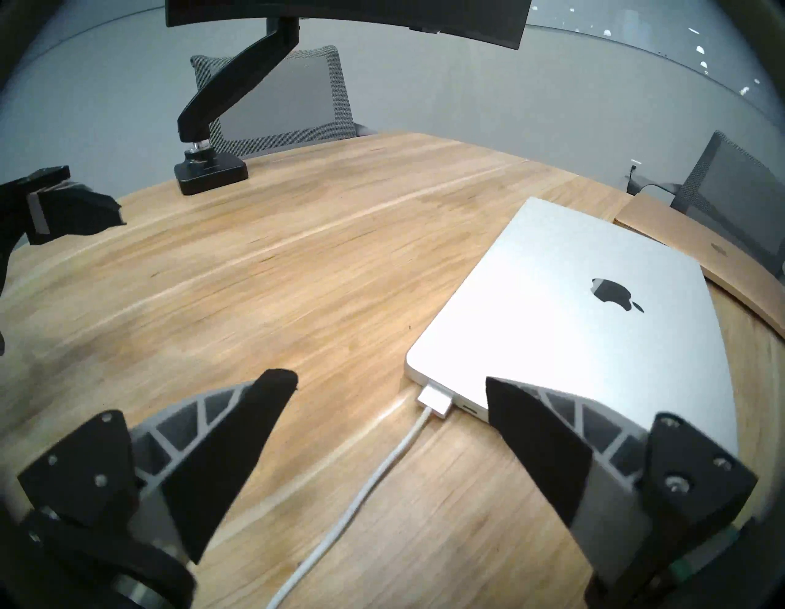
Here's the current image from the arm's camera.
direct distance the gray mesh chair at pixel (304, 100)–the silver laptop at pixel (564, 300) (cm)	95
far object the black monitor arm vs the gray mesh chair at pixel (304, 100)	gray mesh chair
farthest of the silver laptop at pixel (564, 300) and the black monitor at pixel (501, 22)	black monitor
